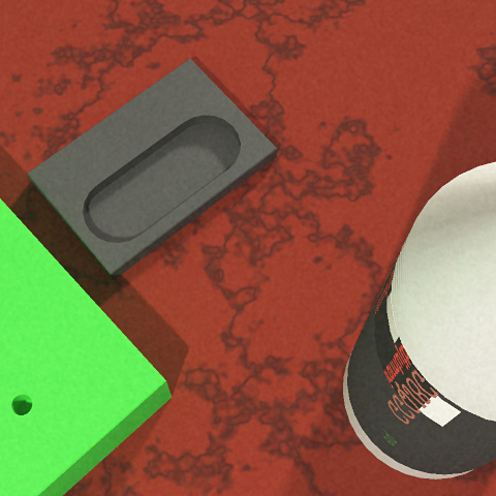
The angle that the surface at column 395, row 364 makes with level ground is 90 deg.
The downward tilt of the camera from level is 68 deg.
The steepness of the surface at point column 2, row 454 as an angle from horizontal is 0 deg.
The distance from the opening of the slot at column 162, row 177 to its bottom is 0.7 centimeters.
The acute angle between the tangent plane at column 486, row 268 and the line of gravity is 28 deg.
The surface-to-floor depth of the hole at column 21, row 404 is 0.9 centimeters.
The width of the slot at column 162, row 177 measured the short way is 3.0 centimeters.
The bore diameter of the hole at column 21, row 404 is 0.8 centimeters.
